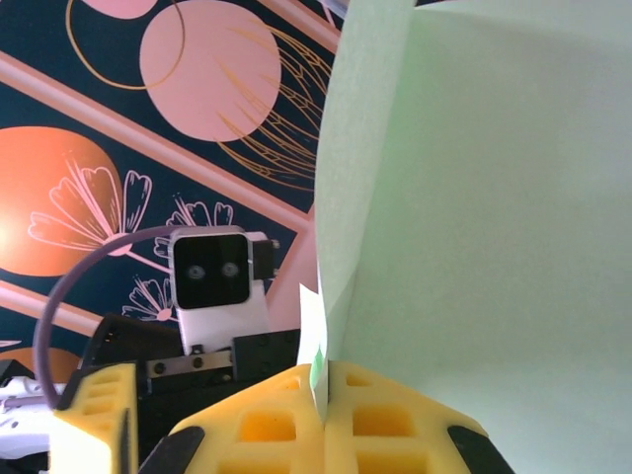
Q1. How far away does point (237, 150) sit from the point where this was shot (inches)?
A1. 29.6

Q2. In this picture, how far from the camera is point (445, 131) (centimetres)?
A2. 19.6

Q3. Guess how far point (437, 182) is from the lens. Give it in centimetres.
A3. 19.2

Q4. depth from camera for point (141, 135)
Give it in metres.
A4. 0.699

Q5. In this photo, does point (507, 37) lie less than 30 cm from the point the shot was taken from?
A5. Yes

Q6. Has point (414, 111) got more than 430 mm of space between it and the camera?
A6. No

